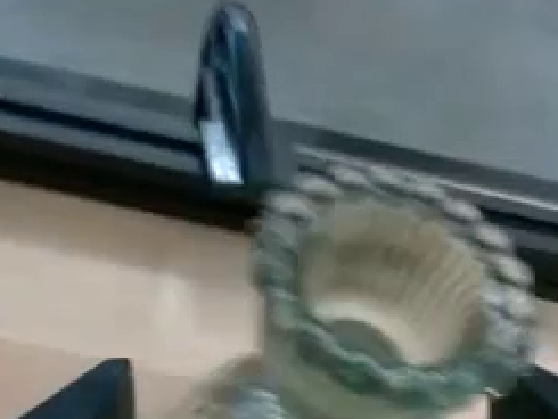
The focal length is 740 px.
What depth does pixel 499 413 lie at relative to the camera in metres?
0.102

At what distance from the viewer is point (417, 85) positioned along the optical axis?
6.045 feet

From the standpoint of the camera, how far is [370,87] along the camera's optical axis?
5.893ft

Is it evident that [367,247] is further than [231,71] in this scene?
No

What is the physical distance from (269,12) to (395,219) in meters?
1.912

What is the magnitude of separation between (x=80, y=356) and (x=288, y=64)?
166.2 centimetres

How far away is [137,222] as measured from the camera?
0.215m

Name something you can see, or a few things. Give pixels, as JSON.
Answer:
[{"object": "clear glass holder", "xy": [335, 413]}]

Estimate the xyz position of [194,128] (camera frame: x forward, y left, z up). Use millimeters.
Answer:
(223, 25, 24)

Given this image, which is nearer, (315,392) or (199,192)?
(315,392)

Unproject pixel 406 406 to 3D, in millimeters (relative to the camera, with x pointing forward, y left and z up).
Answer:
(86, -15, -24)

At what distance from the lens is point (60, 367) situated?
177mm

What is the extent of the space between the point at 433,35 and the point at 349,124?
506 mm

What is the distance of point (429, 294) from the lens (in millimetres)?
98

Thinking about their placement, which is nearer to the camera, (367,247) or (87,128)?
(367,247)

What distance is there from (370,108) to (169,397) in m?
1.602

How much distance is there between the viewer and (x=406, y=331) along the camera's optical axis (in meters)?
0.100

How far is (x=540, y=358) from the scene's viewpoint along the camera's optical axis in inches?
7.82
